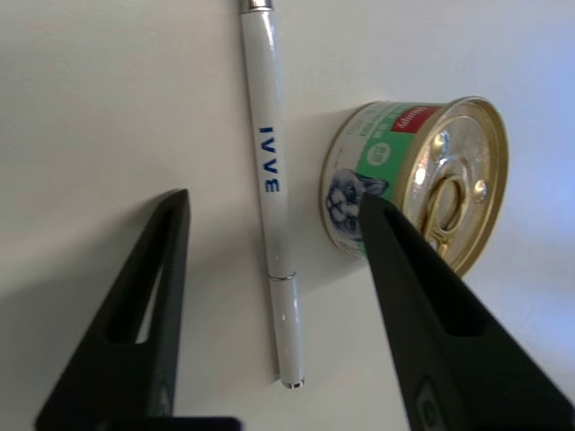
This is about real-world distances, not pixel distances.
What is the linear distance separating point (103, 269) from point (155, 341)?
0.043 metres

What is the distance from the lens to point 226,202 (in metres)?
0.140

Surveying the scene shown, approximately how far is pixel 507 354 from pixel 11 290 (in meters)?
0.110

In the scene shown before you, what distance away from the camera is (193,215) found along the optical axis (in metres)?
0.132

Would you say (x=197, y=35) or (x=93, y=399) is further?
(x=197, y=35)

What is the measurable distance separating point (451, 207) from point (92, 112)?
0.402 ft

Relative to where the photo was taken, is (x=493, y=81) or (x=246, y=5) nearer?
(x=246, y=5)

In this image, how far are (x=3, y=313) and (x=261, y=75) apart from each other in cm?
9.7

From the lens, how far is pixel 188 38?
4.72 inches

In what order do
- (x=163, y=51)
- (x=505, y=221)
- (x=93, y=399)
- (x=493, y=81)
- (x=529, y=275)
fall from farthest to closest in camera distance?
1. (x=529, y=275)
2. (x=505, y=221)
3. (x=493, y=81)
4. (x=163, y=51)
5. (x=93, y=399)

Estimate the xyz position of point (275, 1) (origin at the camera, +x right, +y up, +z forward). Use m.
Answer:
(-0.004, 0.066, 0.137)

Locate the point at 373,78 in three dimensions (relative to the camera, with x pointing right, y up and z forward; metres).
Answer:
(0.033, 0.053, 0.175)

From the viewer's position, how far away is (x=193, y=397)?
14.6 cm

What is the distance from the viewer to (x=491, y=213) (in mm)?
179

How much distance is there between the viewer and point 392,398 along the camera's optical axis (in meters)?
0.239

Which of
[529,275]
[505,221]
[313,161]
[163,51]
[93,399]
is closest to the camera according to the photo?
[93,399]

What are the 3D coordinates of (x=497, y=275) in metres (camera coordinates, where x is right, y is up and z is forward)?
(0.136, -0.040, 0.298)

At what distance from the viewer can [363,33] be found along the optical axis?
0.166 metres

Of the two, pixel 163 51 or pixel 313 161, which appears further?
pixel 313 161

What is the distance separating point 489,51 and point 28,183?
0.221m

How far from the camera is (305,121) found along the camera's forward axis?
155 mm

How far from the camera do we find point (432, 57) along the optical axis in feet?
0.651

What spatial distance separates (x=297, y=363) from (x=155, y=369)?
0.329 feet
